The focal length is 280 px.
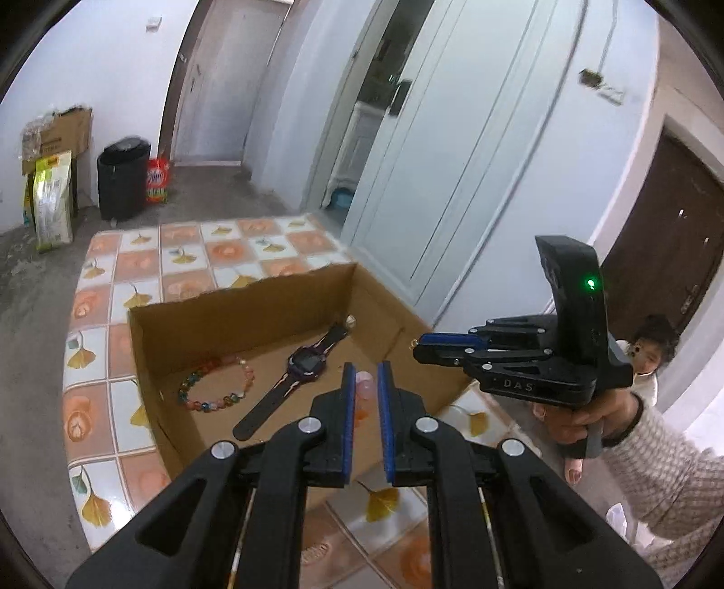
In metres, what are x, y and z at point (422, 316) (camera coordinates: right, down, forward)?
(0.244, 0.045, 1.117)

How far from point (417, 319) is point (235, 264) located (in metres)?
0.346

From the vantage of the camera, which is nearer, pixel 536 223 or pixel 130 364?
pixel 130 364

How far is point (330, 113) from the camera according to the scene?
4.545 ft

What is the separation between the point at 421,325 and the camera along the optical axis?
322 millimetres

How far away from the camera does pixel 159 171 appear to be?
49.68 inches

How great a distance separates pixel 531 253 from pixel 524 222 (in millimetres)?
100

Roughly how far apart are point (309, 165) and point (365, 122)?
48.2 centimetres

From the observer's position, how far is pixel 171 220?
4.193 feet

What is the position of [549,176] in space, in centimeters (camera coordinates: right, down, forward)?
(57.8, -39.8, 65.6)

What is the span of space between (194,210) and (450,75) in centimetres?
157.2

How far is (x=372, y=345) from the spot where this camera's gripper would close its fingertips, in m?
0.264

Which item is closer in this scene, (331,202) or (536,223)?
(536,223)

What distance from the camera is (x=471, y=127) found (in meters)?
0.772

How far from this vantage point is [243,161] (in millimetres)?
2333

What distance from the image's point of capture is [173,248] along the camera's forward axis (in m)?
0.445

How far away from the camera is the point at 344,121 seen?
147.8 cm

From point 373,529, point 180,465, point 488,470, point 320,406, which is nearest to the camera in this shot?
point 488,470

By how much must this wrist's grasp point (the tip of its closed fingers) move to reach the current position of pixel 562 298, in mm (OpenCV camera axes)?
(136, -39, 24)

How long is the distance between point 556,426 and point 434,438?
19.1 cm

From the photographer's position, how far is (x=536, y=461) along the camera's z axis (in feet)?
0.193

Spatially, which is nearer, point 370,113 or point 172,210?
point 172,210

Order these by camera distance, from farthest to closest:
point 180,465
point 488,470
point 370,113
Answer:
point 370,113 > point 180,465 > point 488,470

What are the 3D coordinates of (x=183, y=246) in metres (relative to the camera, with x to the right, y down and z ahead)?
(-0.354, -0.117, 0.460)

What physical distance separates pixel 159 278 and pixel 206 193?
1702 mm

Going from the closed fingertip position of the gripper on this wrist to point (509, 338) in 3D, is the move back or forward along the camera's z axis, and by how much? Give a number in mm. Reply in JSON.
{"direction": "forward", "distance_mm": 90}

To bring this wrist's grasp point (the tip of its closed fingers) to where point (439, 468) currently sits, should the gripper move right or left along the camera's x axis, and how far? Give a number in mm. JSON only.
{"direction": "right", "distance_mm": 20}
